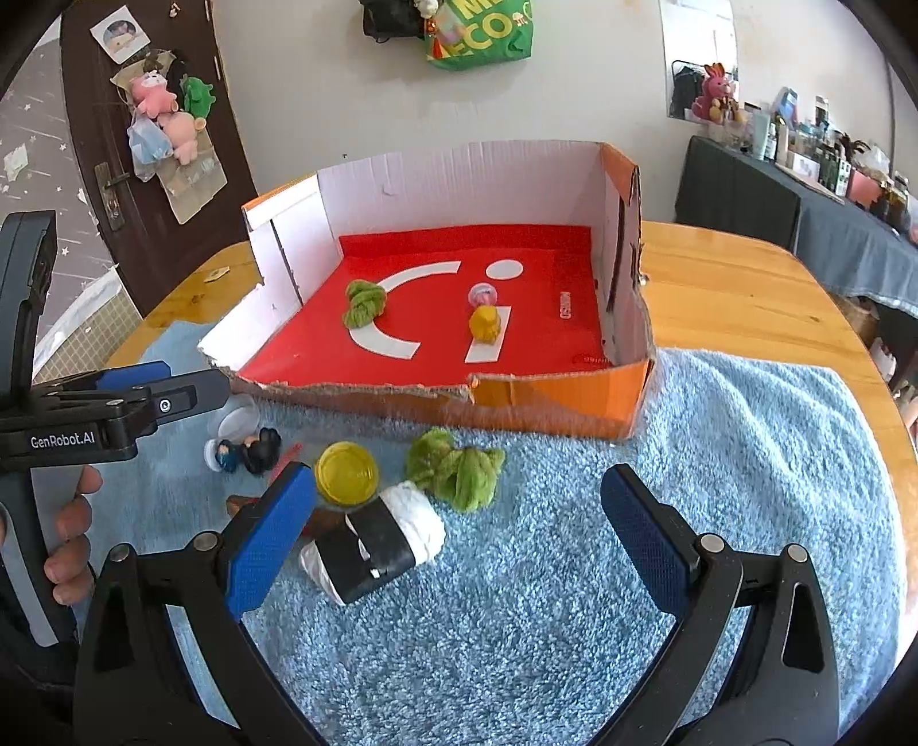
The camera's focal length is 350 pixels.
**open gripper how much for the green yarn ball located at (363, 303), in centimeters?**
That'd be about 2.8 cm.

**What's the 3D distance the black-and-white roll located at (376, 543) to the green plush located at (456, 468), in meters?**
It's about 0.046 m.

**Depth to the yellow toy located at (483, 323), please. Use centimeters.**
The camera is 21.9 cm from the yellow toy located at (483, 323).

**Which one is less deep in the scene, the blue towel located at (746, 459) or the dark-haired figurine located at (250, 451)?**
That's the blue towel.

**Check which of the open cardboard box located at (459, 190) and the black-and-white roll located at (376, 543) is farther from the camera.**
The farther one is the open cardboard box.

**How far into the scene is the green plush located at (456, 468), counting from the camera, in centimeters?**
The depth is 14.1 cm.

